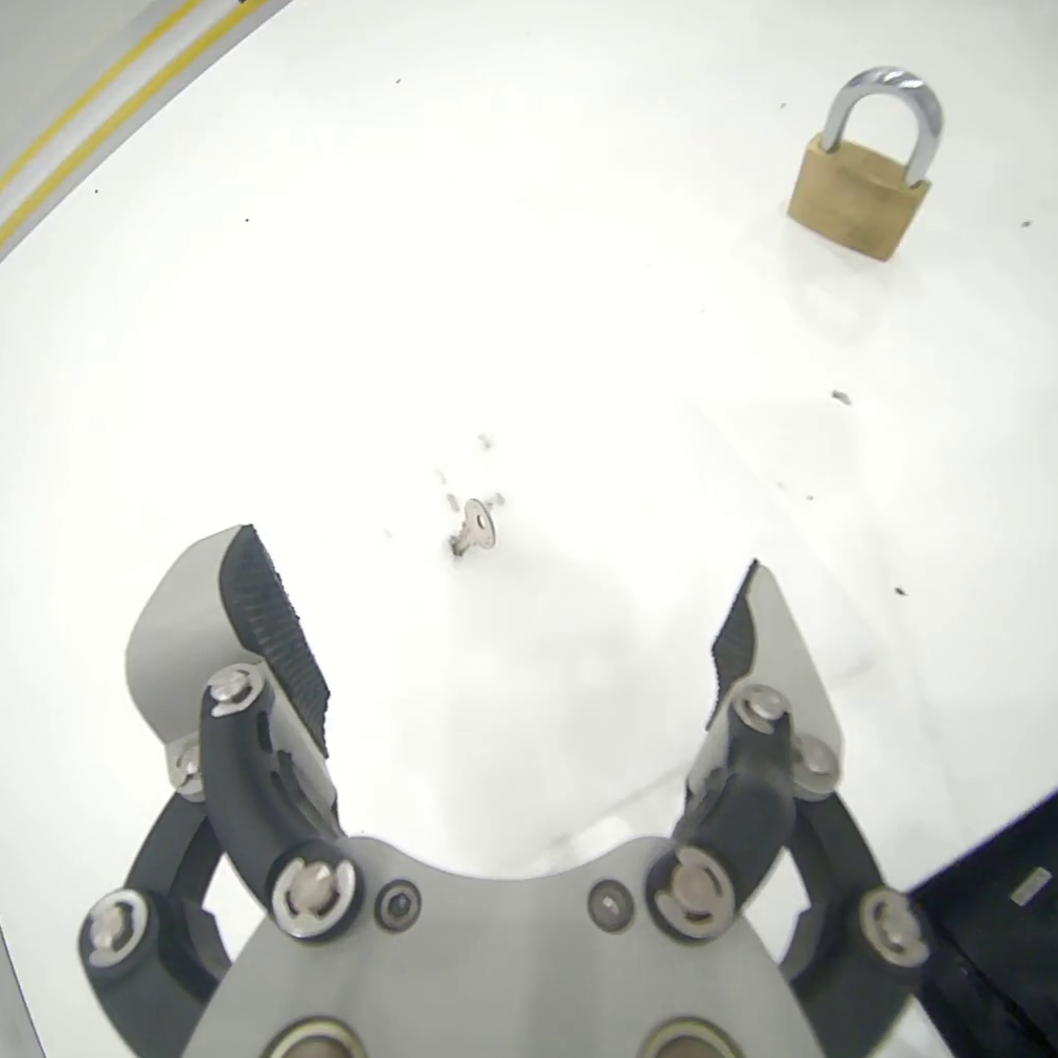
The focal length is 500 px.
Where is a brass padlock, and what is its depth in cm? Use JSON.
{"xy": [853, 193], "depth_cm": 17.2}
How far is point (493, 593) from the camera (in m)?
0.200
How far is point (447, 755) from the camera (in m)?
0.193
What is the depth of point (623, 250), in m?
0.217
